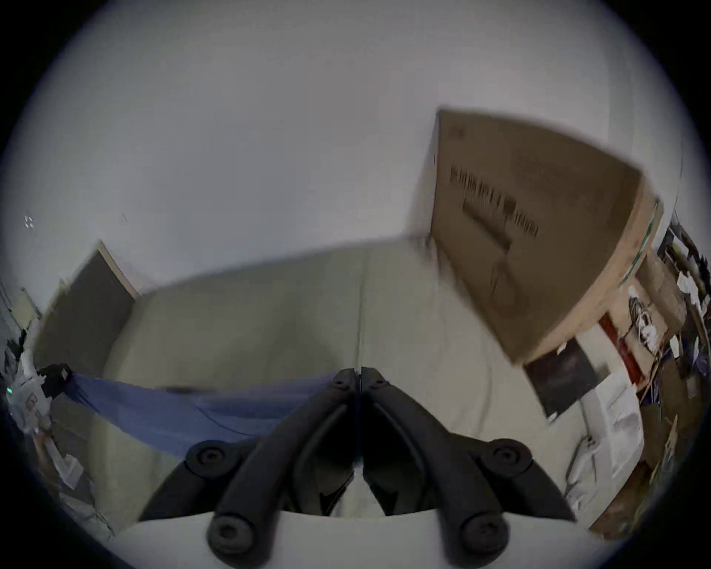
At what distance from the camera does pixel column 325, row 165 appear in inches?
Approximately 22.3 inches.
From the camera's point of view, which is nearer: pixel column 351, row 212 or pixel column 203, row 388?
Pixel column 203, row 388.
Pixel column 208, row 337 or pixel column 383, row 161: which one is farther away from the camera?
Pixel column 383, row 161.
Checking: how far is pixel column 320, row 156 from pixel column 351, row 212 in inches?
Approximately 8.7 inches.
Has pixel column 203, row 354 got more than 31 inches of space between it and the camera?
Nope.
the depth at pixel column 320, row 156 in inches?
Approximately 21.6 inches.
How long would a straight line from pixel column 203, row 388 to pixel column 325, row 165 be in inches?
Approximately 27.7 inches.
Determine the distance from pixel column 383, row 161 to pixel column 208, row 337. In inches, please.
Approximately 29.5 inches.
